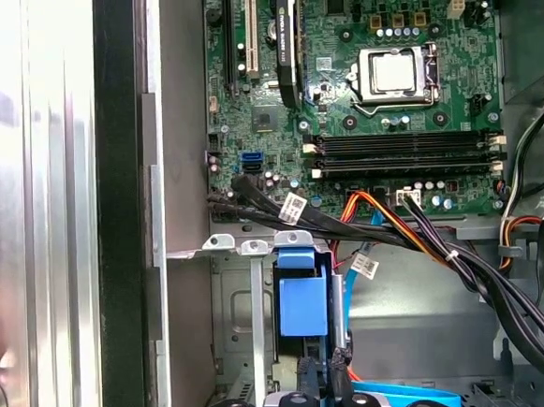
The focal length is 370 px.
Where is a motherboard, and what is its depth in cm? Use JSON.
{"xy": [338, 97], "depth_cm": 30.9}
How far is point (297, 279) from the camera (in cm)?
16.8
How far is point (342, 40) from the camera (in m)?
0.309
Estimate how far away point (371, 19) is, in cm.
30.6
